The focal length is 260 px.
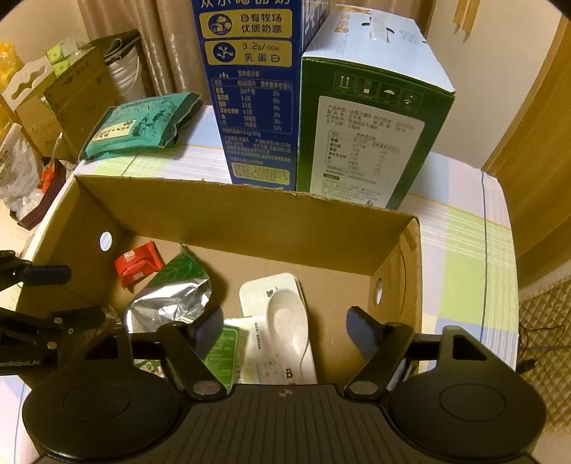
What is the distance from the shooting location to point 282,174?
312mm

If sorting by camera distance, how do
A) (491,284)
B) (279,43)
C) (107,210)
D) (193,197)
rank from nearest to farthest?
(279,43)
(193,197)
(107,210)
(491,284)

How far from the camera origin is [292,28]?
150 millimetres

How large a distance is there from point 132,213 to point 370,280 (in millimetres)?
297

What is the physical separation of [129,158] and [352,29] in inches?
16.46

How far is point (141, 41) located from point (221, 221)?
1.38m

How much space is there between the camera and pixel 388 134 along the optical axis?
221mm

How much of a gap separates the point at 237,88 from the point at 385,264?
23.0cm

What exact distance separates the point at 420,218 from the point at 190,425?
39.9cm

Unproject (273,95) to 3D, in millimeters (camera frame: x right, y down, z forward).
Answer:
(-10, -139, 219)

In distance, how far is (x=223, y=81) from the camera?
21.0cm

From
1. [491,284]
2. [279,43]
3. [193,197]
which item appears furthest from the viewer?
[491,284]

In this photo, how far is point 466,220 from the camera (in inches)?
14.26

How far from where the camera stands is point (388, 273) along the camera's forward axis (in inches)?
10.03

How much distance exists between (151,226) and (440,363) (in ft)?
1.06

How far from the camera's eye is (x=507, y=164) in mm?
351

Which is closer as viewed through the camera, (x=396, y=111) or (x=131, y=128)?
(x=396, y=111)

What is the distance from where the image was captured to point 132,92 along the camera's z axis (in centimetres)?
103.9

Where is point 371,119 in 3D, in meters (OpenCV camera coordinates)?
(0.078, -0.114, 0.212)

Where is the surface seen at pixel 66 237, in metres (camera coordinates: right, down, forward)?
(-0.234, -0.009, 0.215)

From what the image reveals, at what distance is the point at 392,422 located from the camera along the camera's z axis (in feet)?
0.15

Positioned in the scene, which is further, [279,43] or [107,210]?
[107,210]

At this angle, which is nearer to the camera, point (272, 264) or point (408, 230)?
point (408, 230)
